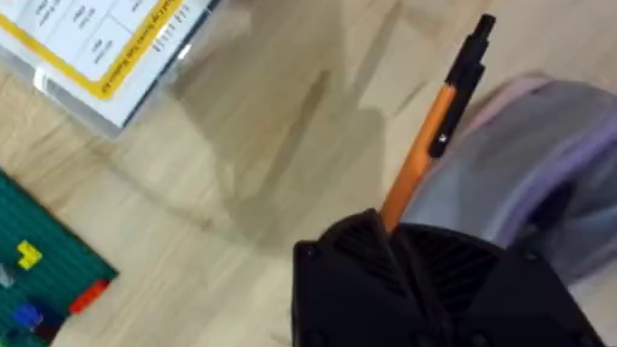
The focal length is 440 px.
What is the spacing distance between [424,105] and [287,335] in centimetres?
21.2

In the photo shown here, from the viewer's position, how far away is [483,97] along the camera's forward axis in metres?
0.327

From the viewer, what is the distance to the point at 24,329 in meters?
0.313

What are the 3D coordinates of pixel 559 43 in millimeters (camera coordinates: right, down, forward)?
(178, -91, 324)

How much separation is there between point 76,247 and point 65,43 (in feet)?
0.480

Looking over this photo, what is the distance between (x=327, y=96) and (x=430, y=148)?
5.38 inches

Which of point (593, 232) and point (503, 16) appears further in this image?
point (503, 16)

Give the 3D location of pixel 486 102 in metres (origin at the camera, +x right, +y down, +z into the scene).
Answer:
(0.129, -0.051, 0.328)

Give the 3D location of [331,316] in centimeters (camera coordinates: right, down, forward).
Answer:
(0.7, 4.2, 12.7)

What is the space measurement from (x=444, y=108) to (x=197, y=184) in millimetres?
190

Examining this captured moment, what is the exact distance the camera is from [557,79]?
1.088ft

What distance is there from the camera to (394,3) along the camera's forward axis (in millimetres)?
300

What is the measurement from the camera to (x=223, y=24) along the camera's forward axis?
0.944ft

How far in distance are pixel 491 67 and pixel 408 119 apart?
0.068 meters

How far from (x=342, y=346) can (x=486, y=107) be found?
252 millimetres

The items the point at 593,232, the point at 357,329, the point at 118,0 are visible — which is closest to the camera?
the point at 357,329

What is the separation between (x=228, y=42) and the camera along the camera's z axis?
291 millimetres

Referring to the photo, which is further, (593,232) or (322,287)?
(593,232)

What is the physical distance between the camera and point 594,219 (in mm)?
293

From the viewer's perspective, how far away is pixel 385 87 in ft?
1.031

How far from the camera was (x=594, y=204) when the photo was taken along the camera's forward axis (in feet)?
0.985

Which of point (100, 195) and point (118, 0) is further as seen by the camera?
point (100, 195)

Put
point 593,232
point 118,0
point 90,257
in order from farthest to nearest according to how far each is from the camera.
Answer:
point 90,257 → point 593,232 → point 118,0
